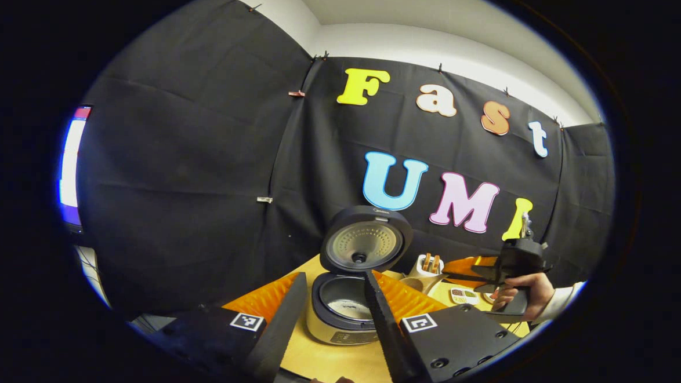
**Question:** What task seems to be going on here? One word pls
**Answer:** Cooking

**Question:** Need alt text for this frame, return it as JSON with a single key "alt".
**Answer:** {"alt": "Wide-angle gripper view of an open rice cooker on a table in front of a black curtain with colorful letters"}

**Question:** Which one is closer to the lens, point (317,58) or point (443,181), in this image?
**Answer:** point (443,181)

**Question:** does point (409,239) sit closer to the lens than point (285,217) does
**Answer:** yes

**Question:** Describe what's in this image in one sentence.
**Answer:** A fisheye view from a gripper shows an open rice cooker on a light wooden table, with a hand holding another gripper device at the right and colorful letters spelling "Fast UMI" on a black cloth backdrop.

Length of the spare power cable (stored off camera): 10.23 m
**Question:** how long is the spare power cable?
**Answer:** 10.23 m

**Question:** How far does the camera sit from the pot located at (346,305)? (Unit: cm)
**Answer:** about 46.0 cm

